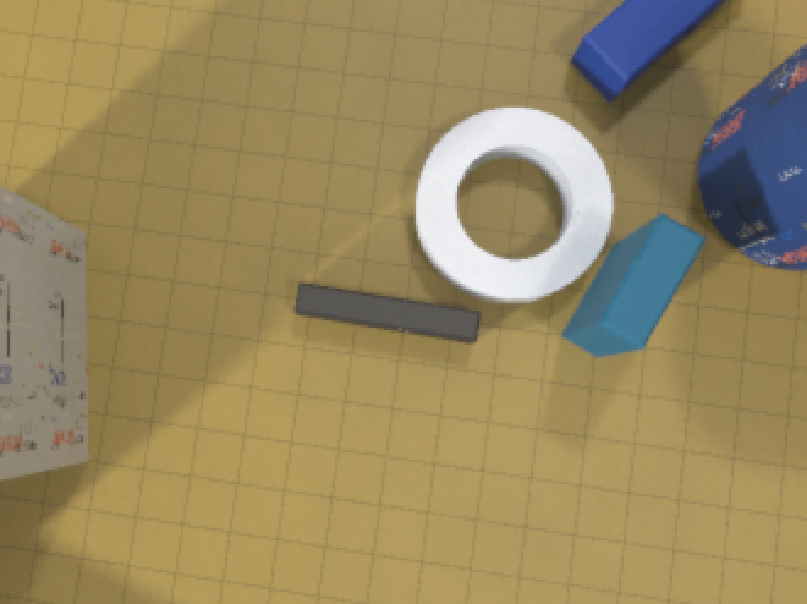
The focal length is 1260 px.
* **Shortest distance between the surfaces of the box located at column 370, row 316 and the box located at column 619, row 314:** 2.4 centimetres
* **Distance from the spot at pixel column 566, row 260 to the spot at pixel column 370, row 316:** 5.5 centimetres
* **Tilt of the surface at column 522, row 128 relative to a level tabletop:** 0 degrees
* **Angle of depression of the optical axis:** 86 degrees
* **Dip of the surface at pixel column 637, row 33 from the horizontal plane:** 0 degrees
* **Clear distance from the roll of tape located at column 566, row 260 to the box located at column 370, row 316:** 0.5 centimetres
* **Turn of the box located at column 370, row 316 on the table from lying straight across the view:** 9 degrees
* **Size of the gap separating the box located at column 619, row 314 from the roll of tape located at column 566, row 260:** 0.4 centimetres
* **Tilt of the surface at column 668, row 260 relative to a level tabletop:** 0 degrees
